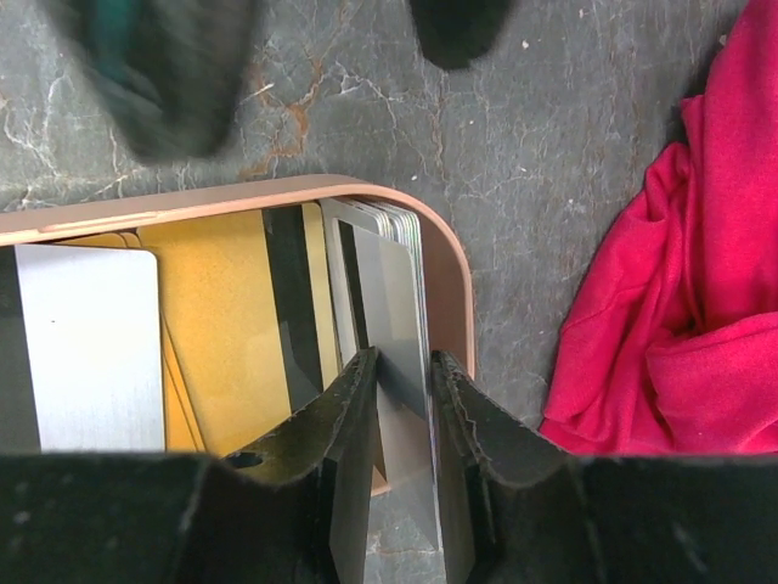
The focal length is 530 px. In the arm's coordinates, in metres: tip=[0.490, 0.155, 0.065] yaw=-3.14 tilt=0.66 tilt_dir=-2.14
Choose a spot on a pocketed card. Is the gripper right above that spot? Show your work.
Pocketed card: pixel (49, 307)
Where the gripper would land: (400, 352)
Error right in the image ≈ -0.090 m
Error up in the image ≈ 0.014 m
Image right, in the arm's axes = (cos(yaw), sin(yaw)) = (cos(-3.14), sin(-3.14)) = (-1.000, -0.002)
Image up, in the arm's axes = (-sin(yaw), cos(yaw)) = (0.002, -1.000)
Move = error right × image right + error up × image up = -0.090 × (-1.000, -0.002) + 0.014 × (0.002, -1.000) = (0.090, -0.014) m
Target = tip + move = (0.490, 0.155) + (0.090, -0.014) = (0.580, 0.141) m
Length of the move = √(0.090² + (-0.014)²) = 0.091 m
Lined up (within 0.02 m)? 0.091 ≥ 0.02, so no
